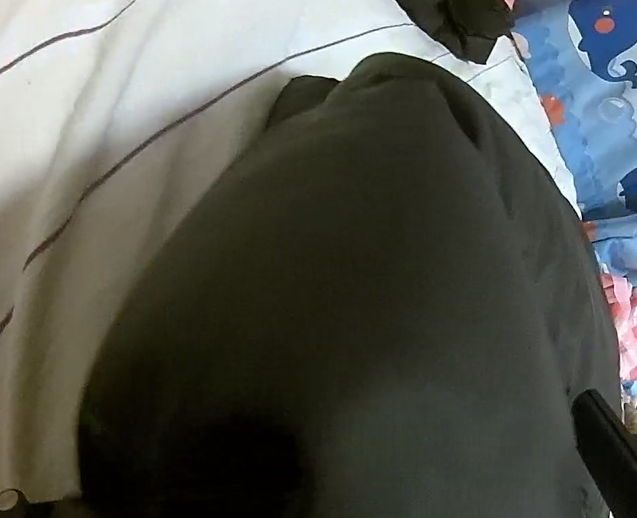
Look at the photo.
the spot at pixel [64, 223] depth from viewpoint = 13.9 centimeters
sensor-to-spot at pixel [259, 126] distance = 24.2 centimeters
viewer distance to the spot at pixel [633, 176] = 114.6 centimeters
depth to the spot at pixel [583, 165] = 120.3 centimeters
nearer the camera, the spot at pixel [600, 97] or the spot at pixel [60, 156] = the spot at pixel [60, 156]
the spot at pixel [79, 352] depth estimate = 13.5 centimeters
